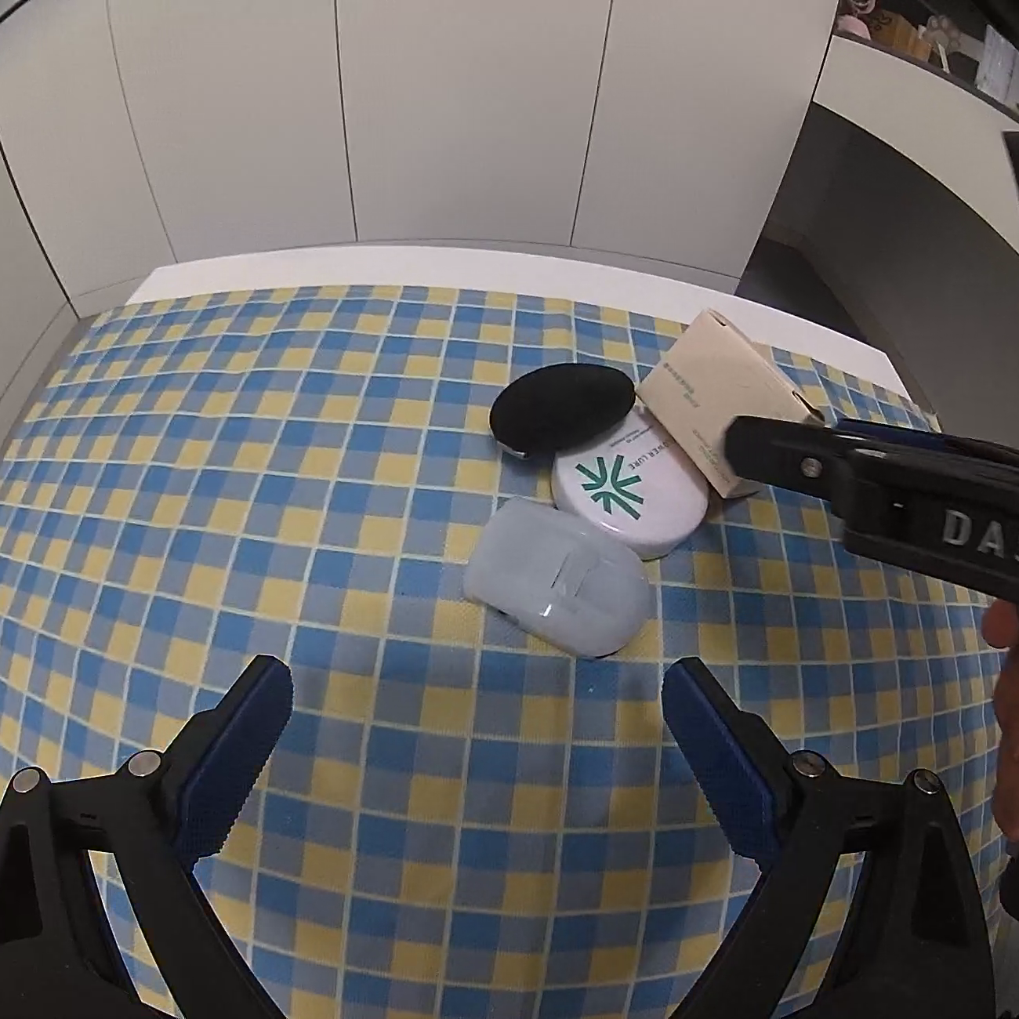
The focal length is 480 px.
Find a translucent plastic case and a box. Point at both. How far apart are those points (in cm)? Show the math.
Translucent plastic case: pixel (557, 589), depth ≈ 13.7 cm
Box: pixel (716, 391), depth ≈ 13.5 cm
Gap across the image ≈ 8.1 cm
Depth gap = 13.7 - 13.5 = 0.2 cm
Straight-line distance = √(gap across the image² + depth gap²) = √(8.1² + 0.2²) = 8.1 cm
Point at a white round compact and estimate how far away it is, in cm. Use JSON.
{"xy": [627, 484], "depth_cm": 15.0}
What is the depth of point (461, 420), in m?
0.180
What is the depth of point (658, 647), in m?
0.142
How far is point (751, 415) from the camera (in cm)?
12.8
